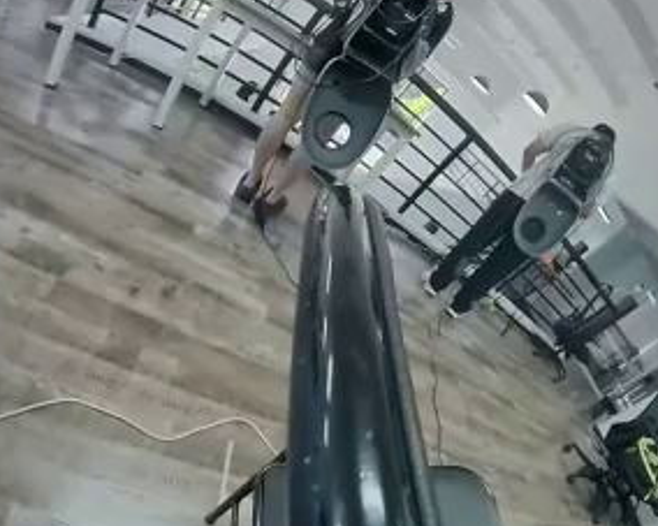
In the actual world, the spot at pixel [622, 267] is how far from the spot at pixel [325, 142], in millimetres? 5396 mm
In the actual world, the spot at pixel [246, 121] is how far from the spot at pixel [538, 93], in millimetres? 5085 mm
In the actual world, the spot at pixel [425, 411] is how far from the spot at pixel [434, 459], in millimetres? 244 mm
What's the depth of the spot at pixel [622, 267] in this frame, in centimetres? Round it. 444 cm
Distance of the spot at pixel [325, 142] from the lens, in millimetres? 1419 mm
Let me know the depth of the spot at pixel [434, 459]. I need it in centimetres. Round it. 118 cm
